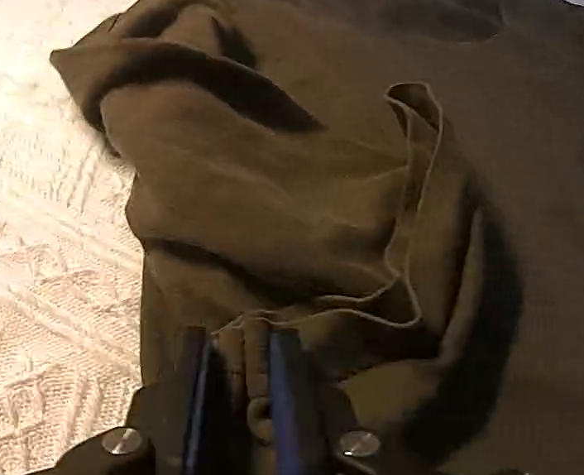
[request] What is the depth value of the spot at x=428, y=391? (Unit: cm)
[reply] Close to 12.7 centimeters.
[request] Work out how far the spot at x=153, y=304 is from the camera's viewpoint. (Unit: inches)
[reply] Close to 5.5 inches.
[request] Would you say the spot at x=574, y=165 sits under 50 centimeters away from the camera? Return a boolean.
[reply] true
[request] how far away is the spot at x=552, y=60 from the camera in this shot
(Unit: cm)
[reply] Approximately 28.9 centimeters.
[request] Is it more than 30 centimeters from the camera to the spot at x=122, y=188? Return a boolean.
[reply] false
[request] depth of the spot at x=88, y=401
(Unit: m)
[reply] Estimated at 0.122 meters.
